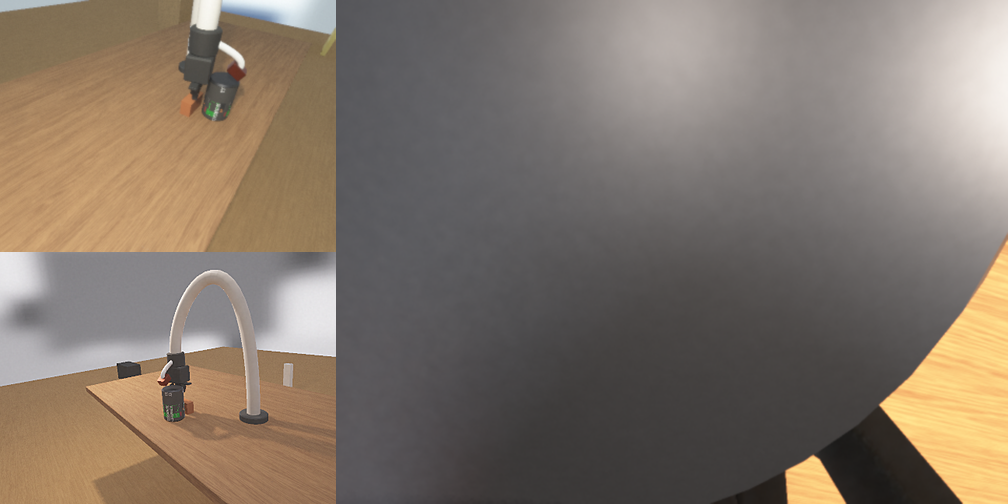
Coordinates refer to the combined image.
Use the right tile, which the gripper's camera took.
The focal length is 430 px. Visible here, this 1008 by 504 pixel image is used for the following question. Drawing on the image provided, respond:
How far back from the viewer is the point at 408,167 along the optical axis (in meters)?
0.02

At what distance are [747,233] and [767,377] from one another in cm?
1.1

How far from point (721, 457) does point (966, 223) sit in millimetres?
24

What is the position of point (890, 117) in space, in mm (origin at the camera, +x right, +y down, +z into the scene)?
(10, -6, 19)

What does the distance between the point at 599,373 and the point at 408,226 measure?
0.01 metres

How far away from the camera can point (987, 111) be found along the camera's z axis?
0.02 m

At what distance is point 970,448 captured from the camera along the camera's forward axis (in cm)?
21.8

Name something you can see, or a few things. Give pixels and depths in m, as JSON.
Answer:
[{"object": "can", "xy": [648, 235], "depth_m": 0.023}]

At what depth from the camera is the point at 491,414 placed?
0.03 m

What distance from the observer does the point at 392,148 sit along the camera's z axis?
20 millimetres

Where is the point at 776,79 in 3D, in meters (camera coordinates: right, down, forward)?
(0.005, -0.007, 0.019)

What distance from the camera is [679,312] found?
2.6 cm

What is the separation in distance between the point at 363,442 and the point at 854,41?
4.2cm

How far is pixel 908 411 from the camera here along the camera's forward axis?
0.20 metres

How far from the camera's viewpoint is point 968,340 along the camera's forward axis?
0.581 ft
